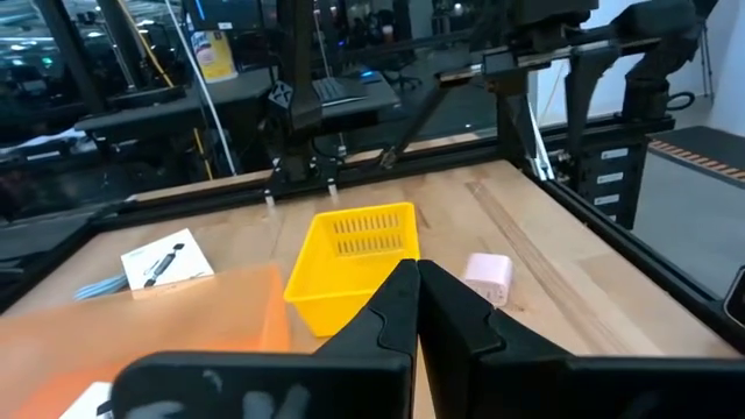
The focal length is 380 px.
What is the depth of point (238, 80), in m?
1.111
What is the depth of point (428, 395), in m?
0.269
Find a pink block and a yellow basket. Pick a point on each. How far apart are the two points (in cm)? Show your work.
Pink block: pixel (487, 275), depth: about 33.9 cm
Yellow basket: pixel (361, 239), depth: about 43.6 cm
Offset across the image: about 12.0 cm
Depth offset = 43.6 - 33.9 = 9.7 cm
Straight-line distance = sqrt(offset across the image^2 + depth offset^2) = sqrt(12.0^2 + 9.7^2) = 15.4 cm
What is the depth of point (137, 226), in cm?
64.5
